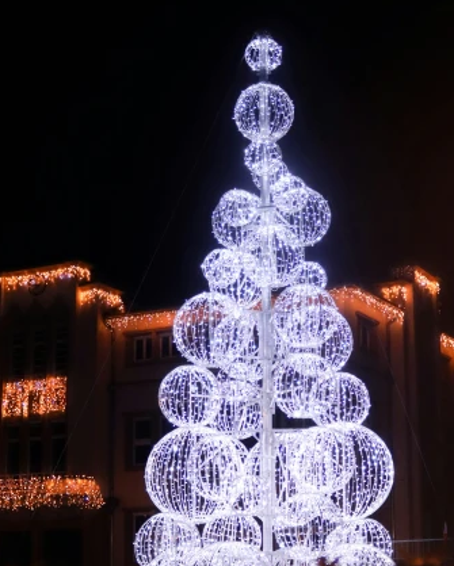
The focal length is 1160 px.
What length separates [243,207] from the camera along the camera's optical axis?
17291mm

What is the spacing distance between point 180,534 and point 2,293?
15623 mm

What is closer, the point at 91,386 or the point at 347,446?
the point at 347,446

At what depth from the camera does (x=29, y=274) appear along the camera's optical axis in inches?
1220

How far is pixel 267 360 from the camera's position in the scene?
56.5ft

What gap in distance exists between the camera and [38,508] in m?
28.6

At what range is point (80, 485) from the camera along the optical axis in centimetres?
2841

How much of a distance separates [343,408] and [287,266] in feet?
8.33

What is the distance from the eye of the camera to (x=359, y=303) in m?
27.2

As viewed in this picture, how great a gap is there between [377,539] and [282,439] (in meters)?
2.37

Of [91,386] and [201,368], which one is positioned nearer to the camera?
[201,368]

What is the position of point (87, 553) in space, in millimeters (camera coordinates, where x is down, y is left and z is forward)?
(6704, 3464, 28513)

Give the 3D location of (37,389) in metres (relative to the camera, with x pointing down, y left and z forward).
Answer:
(2.80, 4.99, 30.46)

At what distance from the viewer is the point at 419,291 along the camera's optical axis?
2914 centimetres

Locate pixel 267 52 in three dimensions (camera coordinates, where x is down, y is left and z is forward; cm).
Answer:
(-363, -64, 1840)

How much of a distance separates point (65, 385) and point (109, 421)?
5.26 ft

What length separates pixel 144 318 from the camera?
29.5 m

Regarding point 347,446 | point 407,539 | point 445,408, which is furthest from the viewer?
point 445,408

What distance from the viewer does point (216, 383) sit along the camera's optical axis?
55.6ft

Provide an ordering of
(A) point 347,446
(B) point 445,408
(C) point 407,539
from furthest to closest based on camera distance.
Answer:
(B) point 445,408
(C) point 407,539
(A) point 347,446

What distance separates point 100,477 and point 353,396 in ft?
40.3

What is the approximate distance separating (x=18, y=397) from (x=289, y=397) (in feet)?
50.6
